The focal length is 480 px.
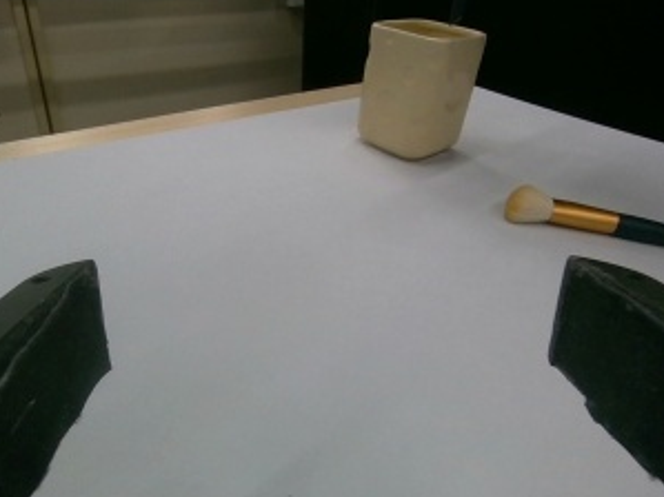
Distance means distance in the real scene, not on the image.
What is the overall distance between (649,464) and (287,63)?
1.958m

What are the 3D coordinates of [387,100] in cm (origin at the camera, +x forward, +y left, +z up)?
(43.7, -4.8, 13.2)

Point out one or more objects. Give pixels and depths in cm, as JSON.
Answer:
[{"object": "small brush", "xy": [609, 218], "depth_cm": 37.5}, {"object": "cup", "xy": [420, 85], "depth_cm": 41.6}]

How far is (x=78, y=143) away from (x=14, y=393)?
47.2 cm

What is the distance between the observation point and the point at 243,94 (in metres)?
1.790

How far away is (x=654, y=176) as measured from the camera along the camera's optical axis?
19.40 inches

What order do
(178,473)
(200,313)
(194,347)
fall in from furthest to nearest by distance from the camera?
(200,313) → (194,347) → (178,473)

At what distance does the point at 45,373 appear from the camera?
0.069m

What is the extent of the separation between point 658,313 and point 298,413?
161mm

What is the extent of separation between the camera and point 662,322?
0.075 meters

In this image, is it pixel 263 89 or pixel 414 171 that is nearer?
pixel 414 171

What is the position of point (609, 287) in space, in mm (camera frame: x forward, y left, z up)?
(85, -46, -6)

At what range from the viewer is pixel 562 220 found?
1.244 feet

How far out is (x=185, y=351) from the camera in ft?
0.756

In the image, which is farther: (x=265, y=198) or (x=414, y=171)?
(x=414, y=171)

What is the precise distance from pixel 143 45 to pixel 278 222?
1387mm

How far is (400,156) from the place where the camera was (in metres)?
0.457

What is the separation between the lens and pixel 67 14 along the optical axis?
49.76 inches
